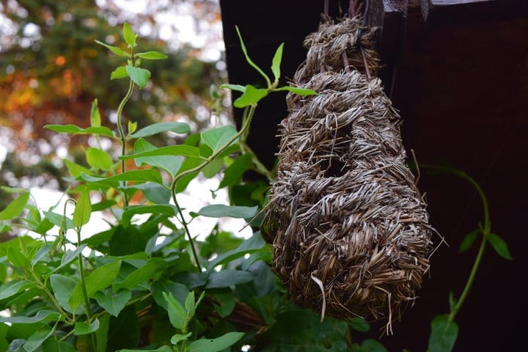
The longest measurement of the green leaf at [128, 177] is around 0.065 metres.
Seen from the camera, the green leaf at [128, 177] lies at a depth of 0.761 metres.
